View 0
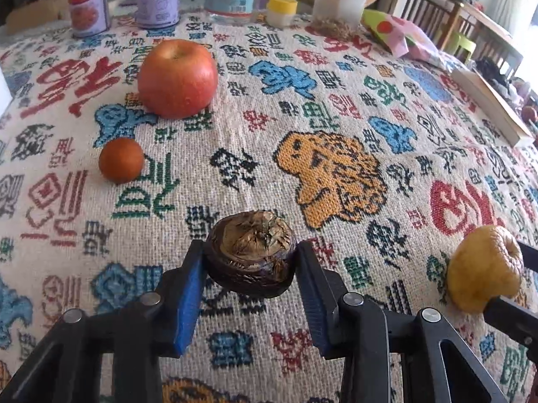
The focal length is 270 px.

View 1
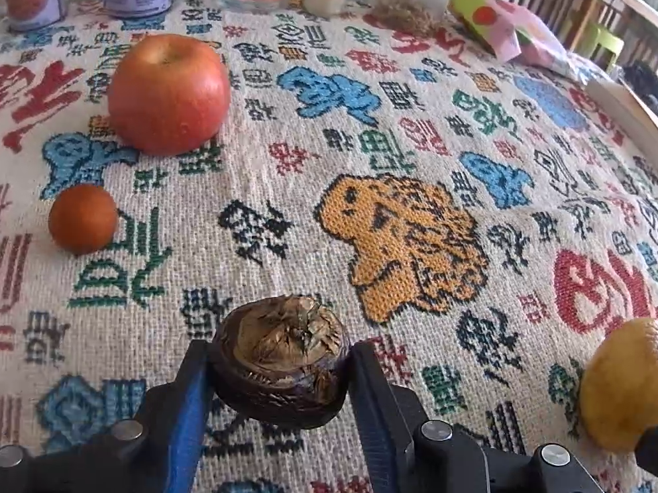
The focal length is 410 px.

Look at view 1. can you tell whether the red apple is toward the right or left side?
left
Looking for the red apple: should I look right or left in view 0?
left
